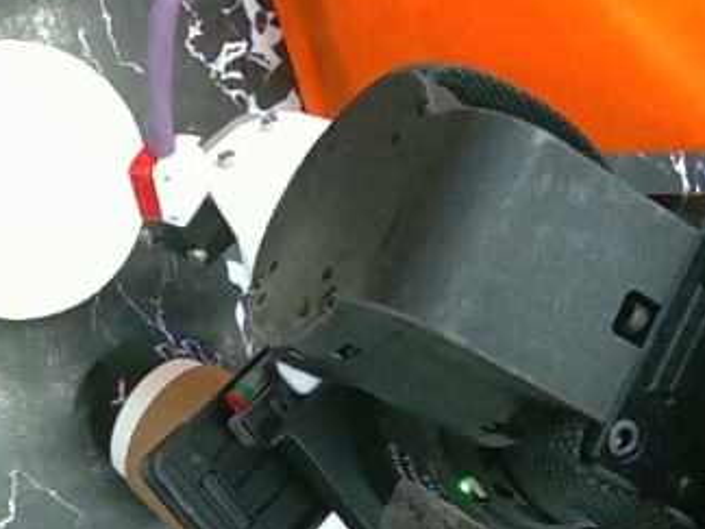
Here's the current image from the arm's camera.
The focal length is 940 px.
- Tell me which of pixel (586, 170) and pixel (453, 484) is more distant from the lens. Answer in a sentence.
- Seen from the camera, of pixel (586, 170) and pixel (453, 484) the further one is pixel (453, 484).
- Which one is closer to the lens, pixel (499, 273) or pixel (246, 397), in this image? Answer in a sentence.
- Checking pixel (499, 273) against pixel (246, 397), the one with less depth is pixel (499, 273).
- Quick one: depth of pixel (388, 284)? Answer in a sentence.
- The estimated depth of pixel (388, 284) from the camera is 150 millimetres.
